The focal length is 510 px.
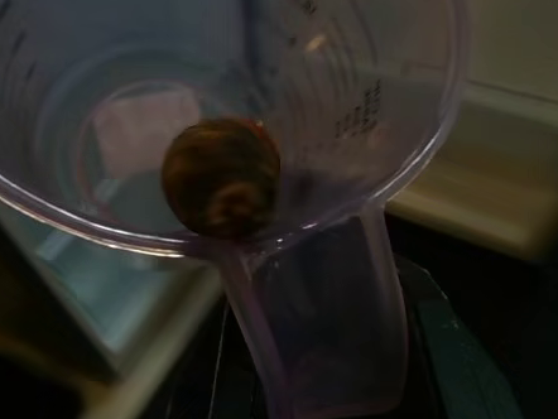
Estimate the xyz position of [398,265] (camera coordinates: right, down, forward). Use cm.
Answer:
(1.9, 0.9, 8.0)

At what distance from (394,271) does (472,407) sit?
0.83 inches

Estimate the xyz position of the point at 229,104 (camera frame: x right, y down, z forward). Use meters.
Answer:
(-0.016, -0.034, 0.162)

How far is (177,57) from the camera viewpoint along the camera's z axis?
157 mm

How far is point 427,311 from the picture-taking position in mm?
76

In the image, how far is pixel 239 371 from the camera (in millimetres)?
71

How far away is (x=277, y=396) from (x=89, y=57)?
11.3 centimetres

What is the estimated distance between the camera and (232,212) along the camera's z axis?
0.076m

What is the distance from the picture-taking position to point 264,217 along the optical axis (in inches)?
3.08

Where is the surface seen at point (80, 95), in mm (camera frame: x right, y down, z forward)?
(-56, -32, 143)

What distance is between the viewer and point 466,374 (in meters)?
0.069

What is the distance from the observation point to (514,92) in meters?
0.593

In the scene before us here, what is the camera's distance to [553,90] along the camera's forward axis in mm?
559

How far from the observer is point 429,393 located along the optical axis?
69 mm

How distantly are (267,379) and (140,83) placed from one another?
0.110 meters
